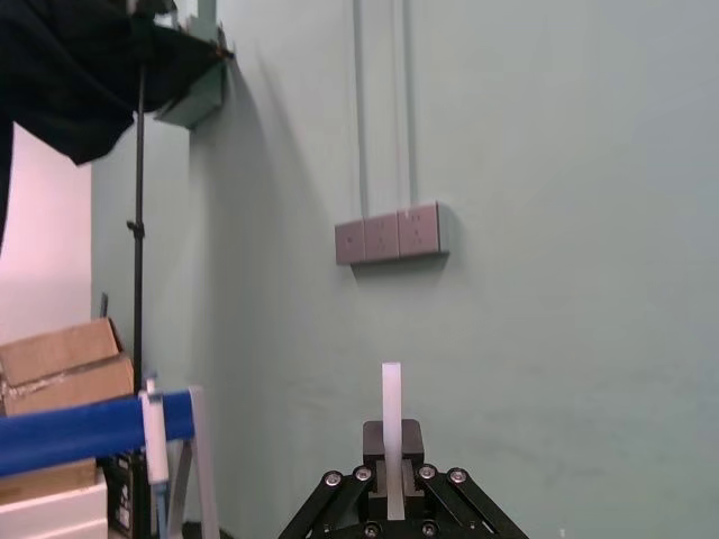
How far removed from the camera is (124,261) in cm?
203.1

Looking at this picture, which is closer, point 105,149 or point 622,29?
point 622,29

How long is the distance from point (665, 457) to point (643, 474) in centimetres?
3.8

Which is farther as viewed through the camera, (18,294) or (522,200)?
(18,294)

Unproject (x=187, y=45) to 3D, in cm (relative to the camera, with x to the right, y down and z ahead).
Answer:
(-46.5, -60.9, 115.4)

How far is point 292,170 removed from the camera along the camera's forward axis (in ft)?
3.675

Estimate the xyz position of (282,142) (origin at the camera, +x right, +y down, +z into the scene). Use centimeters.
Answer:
(-21.2, -35.2, 115.5)

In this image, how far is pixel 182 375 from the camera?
1553 mm

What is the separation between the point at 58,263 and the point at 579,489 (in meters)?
2.522

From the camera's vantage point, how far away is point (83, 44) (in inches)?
39.86

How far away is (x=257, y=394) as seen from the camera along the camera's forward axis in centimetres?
121.2

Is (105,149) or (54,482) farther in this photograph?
(54,482)

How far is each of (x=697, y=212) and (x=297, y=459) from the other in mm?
951

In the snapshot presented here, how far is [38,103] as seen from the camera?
1.042m

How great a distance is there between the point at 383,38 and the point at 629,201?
1.946 feet

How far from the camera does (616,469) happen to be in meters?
0.593

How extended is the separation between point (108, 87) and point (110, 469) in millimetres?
1310

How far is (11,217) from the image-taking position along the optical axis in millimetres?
2150

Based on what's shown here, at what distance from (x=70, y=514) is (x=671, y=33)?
6.411 feet

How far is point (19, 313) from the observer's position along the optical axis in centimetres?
215.0

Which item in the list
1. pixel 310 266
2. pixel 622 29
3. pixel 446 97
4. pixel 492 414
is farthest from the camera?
pixel 310 266

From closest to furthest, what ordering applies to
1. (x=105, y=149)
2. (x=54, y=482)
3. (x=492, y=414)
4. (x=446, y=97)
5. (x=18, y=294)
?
(x=492, y=414)
(x=446, y=97)
(x=105, y=149)
(x=54, y=482)
(x=18, y=294)

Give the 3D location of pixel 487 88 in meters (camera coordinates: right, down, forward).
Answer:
(0.208, -0.319, 0.743)
